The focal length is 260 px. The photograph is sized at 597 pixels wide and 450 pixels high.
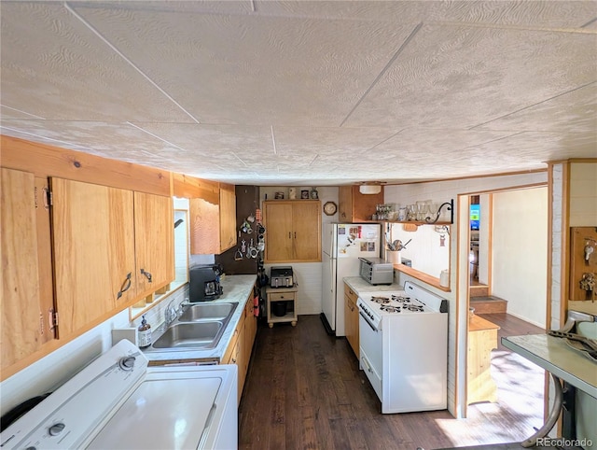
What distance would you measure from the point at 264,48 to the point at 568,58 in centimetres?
56

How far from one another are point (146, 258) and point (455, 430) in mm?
2901

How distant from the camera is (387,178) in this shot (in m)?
2.85

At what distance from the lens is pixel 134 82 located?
0.56 meters

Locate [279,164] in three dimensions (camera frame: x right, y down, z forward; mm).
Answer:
(-130, -410, 1767)

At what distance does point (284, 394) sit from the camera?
9.02 feet

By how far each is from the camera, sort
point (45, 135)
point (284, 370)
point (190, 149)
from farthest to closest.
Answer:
point (284, 370) → point (190, 149) → point (45, 135)

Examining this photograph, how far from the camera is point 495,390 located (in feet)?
8.62

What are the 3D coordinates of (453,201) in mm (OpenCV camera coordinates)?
(1536, -235, 2566)

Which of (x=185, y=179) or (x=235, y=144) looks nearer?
(x=235, y=144)

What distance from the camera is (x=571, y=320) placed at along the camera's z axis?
5.22 feet

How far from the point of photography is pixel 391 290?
10.9ft

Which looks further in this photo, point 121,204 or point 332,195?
point 332,195

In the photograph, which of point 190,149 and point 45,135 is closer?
point 45,135

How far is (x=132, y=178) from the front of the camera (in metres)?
1.46

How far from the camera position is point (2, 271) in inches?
29.5

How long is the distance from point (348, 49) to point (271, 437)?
9.16 feet

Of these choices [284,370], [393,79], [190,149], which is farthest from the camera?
[284,370]

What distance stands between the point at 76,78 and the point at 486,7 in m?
0.75

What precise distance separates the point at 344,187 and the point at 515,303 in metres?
3.81

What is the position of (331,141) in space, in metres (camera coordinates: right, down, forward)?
(0.14, -0.35, 1.10)

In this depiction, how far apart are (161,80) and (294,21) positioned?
1.08 feet

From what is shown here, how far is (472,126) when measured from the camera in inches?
35.1
